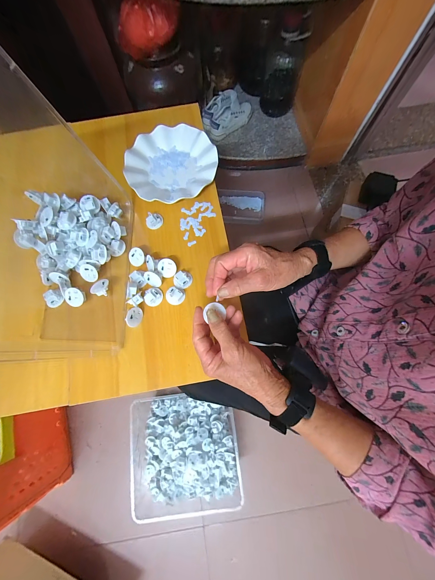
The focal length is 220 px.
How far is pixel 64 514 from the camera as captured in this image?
0.716 meters

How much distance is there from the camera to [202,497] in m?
0.620

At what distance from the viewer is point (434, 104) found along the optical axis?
1.072 meters

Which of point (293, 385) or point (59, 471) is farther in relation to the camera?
point (59, 471)

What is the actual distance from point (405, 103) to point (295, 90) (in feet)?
1.845

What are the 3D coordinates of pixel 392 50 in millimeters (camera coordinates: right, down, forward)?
(547, -747, 688)

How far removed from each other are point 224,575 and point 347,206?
1.402m

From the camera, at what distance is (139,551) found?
0.706 meters

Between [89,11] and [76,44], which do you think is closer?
[89,11]

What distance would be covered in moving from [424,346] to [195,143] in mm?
504

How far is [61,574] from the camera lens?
2.040ft

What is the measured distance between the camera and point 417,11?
0.609 metres

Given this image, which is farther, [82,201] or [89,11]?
[89,11]

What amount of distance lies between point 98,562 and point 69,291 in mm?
868

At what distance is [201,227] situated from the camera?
0.426 m

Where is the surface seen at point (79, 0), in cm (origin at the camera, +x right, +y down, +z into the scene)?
(-42.7, -89.4, 68.1)

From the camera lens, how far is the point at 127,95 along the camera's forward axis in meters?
0.968

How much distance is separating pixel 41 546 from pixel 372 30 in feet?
5.833

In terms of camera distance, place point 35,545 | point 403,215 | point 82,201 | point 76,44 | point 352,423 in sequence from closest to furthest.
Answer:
point 352,423 → point 403,215 → point 82,201 → point 35,545 → point 76,44

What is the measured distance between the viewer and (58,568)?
632 millimetres

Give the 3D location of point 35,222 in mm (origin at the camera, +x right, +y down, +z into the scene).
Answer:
(-294, -109, 357)

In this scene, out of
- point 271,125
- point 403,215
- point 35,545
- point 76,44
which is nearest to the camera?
point 403,215

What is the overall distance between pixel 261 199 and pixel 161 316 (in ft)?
2.723
